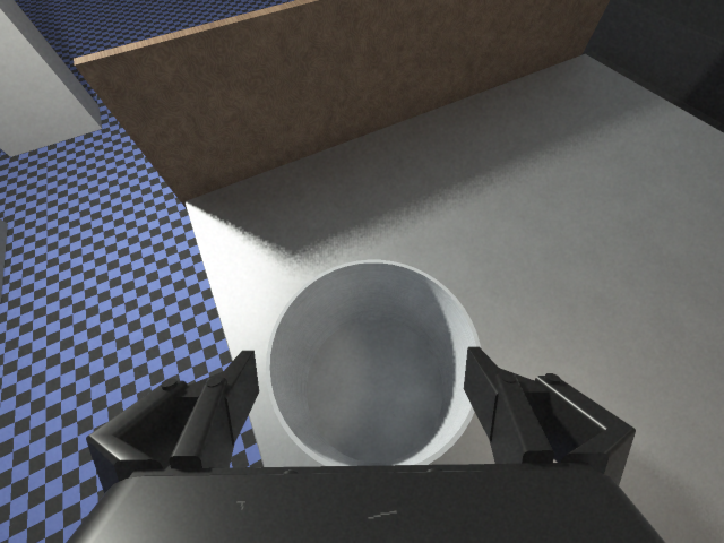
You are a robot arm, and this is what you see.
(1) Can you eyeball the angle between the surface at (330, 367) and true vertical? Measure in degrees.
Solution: 90
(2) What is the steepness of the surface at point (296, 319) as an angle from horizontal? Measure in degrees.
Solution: 90
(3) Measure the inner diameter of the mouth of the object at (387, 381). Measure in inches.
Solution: 7.9
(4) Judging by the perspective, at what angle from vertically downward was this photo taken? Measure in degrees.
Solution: 30
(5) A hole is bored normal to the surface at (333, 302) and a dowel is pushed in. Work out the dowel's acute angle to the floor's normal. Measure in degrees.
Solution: 89
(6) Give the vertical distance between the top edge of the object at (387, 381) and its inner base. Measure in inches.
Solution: 6.6
